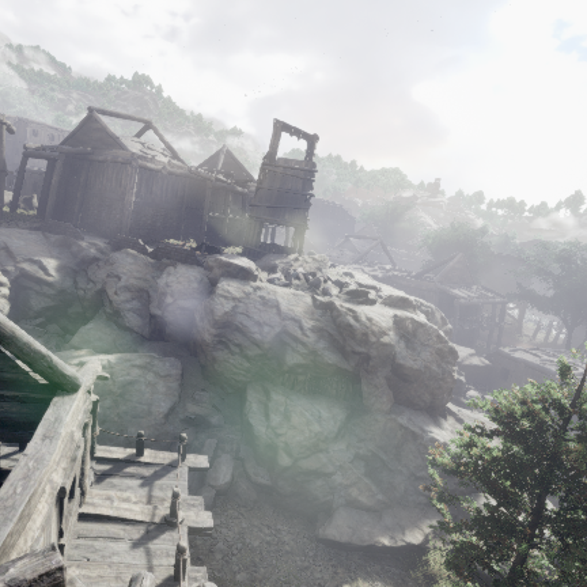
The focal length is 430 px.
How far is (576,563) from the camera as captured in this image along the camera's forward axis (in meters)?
9.72

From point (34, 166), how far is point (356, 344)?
57669 millimetres

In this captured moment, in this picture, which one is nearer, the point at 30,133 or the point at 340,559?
the point at 340,559

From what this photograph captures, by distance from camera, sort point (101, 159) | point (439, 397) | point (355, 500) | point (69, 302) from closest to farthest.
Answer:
1. point (355, 500)
2. point (439, 397)
3. point (69, 302)
4. point (101, 159)

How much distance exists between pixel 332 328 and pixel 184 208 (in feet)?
59.2

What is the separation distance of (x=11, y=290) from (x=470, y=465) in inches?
864

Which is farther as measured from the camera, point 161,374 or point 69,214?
point 69,214

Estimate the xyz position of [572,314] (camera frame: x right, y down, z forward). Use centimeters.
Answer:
(2695, 188, 4547)

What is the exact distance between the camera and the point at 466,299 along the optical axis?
40815mm

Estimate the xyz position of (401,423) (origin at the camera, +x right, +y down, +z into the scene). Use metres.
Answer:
(3.84, 4.68, 16.63)

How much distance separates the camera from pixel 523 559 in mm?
10693

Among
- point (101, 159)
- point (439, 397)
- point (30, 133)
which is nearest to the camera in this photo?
point (439, 397)

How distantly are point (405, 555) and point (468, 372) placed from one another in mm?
22048

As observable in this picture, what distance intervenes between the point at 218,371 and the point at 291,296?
14.4ft

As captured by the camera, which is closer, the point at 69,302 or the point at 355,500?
the point at 355,500

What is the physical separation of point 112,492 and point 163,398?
6368 mm

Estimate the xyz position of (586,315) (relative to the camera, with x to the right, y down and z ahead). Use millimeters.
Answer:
(27829, 1977, 44903)

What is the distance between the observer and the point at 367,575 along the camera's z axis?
13470 mm

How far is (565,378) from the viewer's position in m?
9.95

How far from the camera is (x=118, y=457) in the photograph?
11.3 meters

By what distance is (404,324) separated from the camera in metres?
18.5

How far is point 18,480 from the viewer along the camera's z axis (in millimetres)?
5541

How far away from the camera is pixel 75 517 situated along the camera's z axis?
8.80 m
